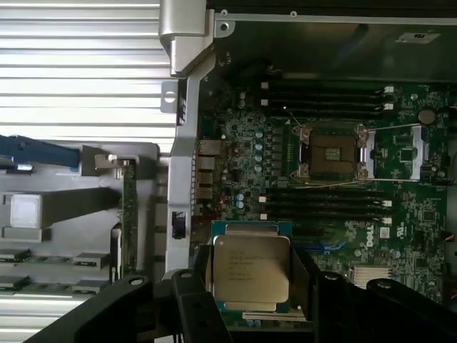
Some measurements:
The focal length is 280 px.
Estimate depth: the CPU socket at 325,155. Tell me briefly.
Relative to the camera, the CPU socket at 325,155 sits at a depth of 347mm.
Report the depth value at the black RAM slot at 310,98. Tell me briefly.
Seen from the camera, the black RAM slot at 310,98 lies at a depth of 346mm.
